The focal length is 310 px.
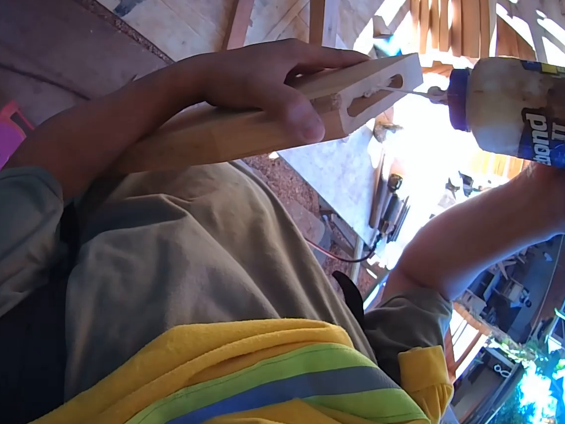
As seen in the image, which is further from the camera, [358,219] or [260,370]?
[358,219]

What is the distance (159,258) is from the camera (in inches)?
8.06

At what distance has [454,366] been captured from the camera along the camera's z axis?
124.6cm

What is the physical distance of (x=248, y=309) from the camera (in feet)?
0.715

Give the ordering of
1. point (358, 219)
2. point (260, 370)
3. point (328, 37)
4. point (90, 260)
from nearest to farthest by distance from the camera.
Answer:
1. point (260, 370)
2. point (90, 260)
3. point (328, 37)
4. point (358, 219)

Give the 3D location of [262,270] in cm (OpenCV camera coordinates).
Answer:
(-1.7, 5.3, 27.6)

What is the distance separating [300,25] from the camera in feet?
1.852

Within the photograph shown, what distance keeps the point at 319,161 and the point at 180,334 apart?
63.3cm

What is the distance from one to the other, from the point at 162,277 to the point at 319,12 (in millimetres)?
563

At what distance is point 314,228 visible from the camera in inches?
81.33

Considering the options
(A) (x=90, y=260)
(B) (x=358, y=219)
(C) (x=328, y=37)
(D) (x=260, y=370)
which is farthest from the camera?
(B) (x=358, y=219)

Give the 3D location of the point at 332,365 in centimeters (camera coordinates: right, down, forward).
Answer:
(3.0, 8.4, 15.2)

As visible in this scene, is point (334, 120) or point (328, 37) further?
point (328, 37)

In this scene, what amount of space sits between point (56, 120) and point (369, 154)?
0.773 metres

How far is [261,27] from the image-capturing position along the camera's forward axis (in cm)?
52.3

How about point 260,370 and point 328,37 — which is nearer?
point 260,370

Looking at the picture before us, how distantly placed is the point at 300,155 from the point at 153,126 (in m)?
0.477

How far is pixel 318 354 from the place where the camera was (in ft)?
0.519

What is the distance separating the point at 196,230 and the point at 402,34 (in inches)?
32.18

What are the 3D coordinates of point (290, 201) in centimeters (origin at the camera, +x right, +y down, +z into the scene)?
(4.6, -6.4, 187.6)

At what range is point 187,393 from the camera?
0.412 feet

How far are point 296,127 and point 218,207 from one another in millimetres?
149

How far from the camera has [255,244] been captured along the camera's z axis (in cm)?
30.5
